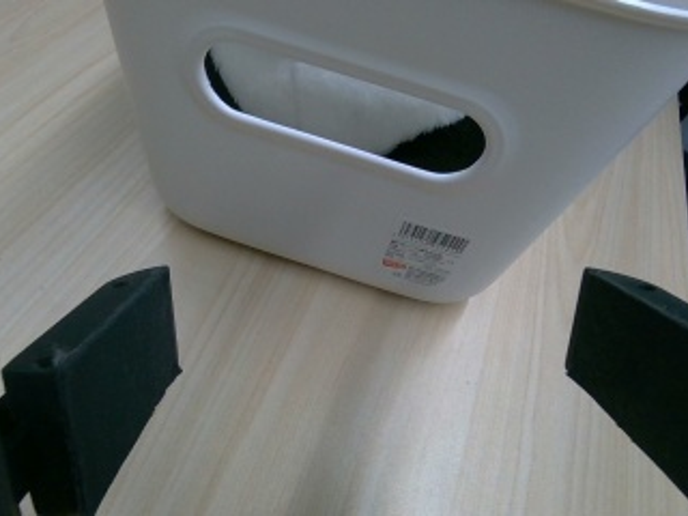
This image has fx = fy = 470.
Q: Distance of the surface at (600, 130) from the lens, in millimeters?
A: 128 mm.
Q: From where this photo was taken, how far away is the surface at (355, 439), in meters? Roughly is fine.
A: 0.18 m.
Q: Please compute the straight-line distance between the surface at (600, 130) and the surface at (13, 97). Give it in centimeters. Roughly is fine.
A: 28 cm.
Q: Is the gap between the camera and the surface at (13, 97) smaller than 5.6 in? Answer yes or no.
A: No.
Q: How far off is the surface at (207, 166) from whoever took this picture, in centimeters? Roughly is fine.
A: 18 cm.
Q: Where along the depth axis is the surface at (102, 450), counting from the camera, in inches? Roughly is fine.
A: 3 in.
